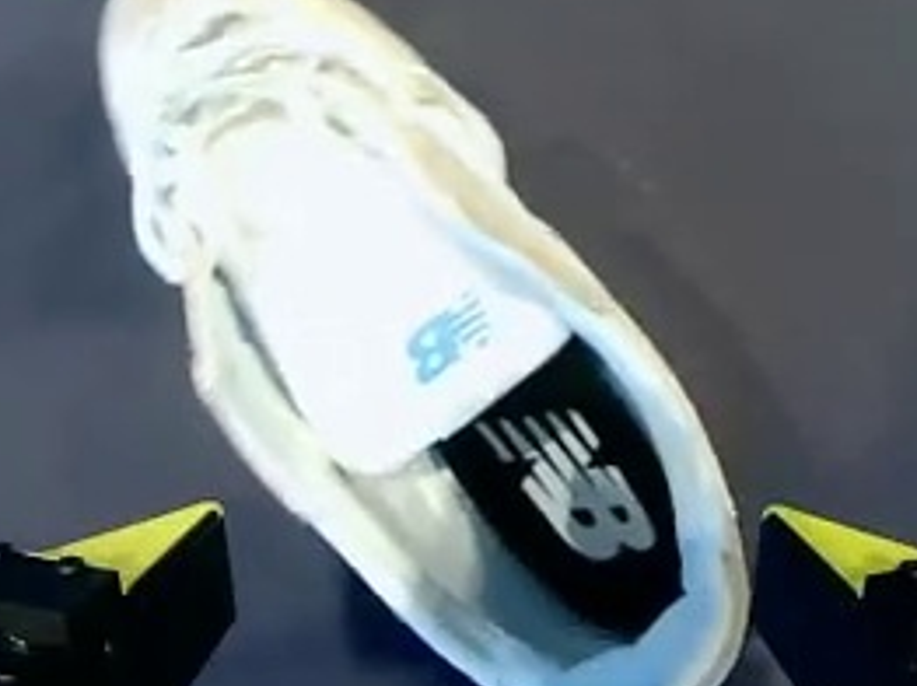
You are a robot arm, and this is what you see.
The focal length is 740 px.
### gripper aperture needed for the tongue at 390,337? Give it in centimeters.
5.0 centimeters or so.

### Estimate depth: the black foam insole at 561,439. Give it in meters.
Looks like 0.201 meters.

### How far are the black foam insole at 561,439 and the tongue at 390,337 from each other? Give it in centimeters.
Just about 6.4 centimeters.

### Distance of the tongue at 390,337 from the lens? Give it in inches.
Depth: 6.5 inches.

